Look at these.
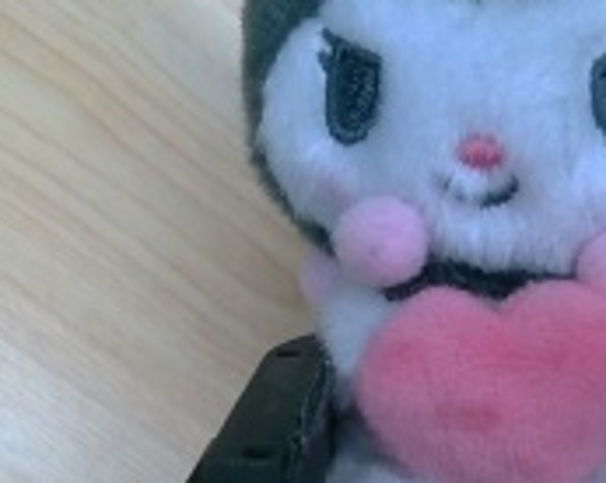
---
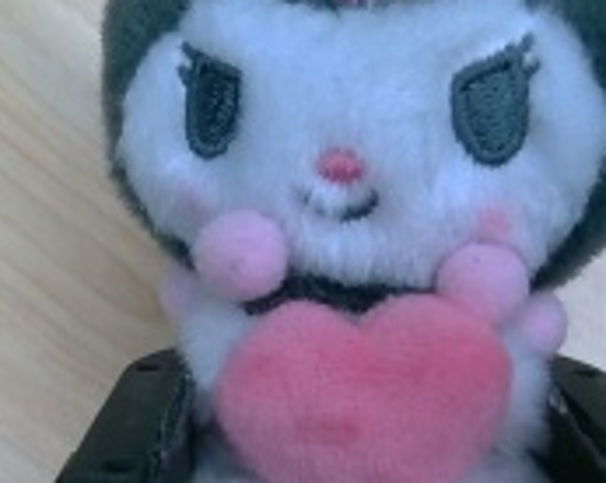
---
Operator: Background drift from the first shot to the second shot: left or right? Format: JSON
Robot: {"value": "left"}
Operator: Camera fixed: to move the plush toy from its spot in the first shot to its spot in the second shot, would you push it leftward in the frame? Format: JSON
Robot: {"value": "yes"}
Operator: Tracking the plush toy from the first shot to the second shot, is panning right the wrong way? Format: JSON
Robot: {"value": "yes"}
